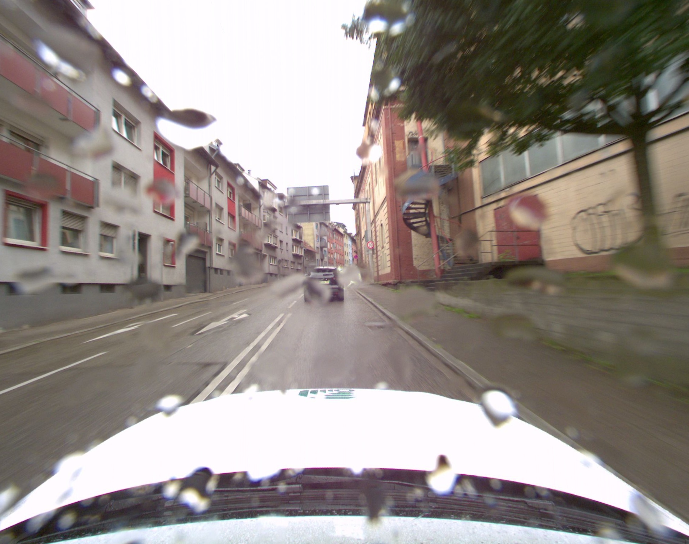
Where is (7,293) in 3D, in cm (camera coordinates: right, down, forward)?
(-954, 61, 909)

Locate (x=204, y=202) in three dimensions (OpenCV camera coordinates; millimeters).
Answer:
(-10155, -4906, 23850)

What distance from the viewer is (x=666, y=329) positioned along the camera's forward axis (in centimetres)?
393

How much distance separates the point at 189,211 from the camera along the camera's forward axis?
23.8 meters

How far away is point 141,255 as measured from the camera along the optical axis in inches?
661

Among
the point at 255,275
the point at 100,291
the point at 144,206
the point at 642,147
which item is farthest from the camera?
the point at 255,275

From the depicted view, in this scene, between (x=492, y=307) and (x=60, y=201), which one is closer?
(x=492, y=307)

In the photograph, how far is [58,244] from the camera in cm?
1088

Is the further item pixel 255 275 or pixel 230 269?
pixel 255 275

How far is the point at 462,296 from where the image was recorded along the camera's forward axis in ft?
32.0

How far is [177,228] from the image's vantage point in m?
20.0

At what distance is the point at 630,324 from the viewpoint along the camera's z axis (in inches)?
173

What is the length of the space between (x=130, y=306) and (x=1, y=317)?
6.19m

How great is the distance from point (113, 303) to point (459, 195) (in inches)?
693

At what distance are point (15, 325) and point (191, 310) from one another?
5.83 m

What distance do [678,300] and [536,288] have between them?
2471 mm

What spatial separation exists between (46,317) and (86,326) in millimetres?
1309

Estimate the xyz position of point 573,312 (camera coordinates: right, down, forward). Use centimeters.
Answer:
(335, 58, 535)

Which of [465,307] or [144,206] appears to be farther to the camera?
[144,206]

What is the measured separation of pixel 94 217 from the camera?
41.7ft

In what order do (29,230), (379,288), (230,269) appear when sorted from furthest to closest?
1. (230,269)
2. (379,288)
3. (29,230)

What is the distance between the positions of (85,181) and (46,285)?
3969 millimetres

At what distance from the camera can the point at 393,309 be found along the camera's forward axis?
12065 mm
